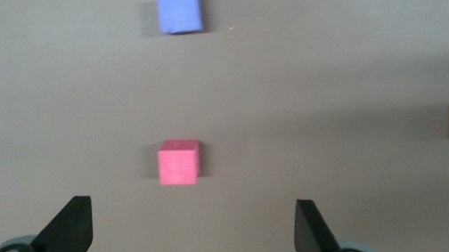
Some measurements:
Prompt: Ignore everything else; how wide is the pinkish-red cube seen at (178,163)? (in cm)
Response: approx. 6.9 cm

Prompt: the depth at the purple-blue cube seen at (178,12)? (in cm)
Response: approx. 53.2 cm

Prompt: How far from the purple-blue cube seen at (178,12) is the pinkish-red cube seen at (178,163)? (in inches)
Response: approx. 9.5 in

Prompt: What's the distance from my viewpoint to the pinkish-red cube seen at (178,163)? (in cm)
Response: approx. 56.8 cm

